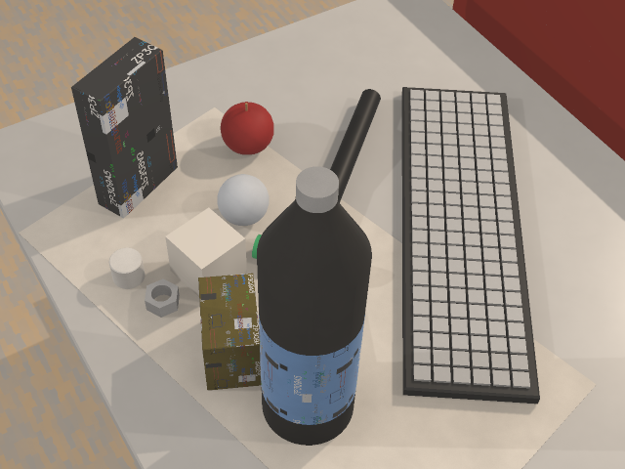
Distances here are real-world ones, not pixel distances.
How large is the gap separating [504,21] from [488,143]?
12.89 inches

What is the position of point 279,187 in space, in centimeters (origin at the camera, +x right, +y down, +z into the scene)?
(-3.8, -5.4, 105.7)

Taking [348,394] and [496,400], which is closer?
[348,394]

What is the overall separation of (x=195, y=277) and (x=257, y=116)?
221mm

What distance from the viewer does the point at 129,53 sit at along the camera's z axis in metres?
0.933

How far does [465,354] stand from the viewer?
0.900 meters

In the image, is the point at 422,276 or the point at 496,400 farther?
the point at 422,276

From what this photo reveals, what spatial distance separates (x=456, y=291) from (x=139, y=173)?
1.199 feet

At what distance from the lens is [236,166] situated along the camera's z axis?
1076mm

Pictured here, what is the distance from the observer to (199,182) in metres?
1.059

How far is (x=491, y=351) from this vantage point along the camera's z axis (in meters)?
0.904

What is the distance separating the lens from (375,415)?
0.873m

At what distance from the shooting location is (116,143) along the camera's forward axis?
3.093 feet

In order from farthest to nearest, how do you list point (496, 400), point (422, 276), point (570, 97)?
point (570, 97)
point (422, 276)
point (496, 400)

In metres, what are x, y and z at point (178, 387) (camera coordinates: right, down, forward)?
(-0.130, 0.148, 0.888)

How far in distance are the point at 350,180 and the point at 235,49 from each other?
27.4 cm

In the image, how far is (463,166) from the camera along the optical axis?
3.484ft

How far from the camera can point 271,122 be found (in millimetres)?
1066

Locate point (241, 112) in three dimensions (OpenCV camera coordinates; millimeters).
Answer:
(-81, -139, 1051)

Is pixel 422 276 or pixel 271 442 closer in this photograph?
pixel 271 442

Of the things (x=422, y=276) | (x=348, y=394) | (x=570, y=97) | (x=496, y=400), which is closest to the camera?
(x=348, y=394)

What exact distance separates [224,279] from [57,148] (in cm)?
33.6

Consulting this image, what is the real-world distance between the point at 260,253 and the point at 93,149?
340 mm
